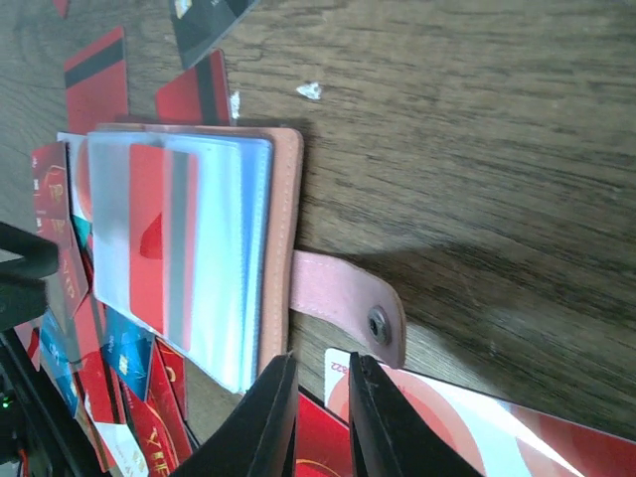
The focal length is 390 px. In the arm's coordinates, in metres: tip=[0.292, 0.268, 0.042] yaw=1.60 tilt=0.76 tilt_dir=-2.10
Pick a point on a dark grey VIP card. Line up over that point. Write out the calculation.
Dark grey VIP card: pixel (202, 22)
Going straight down, the gripper lands at: (370, 353)
Gap right in the image ≈ -0.084 m
Gap up in the image ≈ 0.119 m
Image right, in the arm's axes = (cos(yaw), sin(yaw)) = (cos(1.60), sin(1.60)) = (-0.029, 1.000)
Image up, in the arm's axes = (-sin(yaw), cos(yaw)) = (-1.000, -0.029)
Move = gap right × image right + gap up × image up = -0.084 × (-0.029, 1.000) + 0.119 × (-1.000, -0.029) = (-0.117, -0.087) m
New position = tip + move = (0.292, 0.268) + (-0.117, -0.087) = (0.175, 0.181) m
Distance to move = √((-0.117)² + (-0.087)²) = 0.146 m
Lined up before the move (within 0.02 m)? 0.146 ≥ 0.02, so no
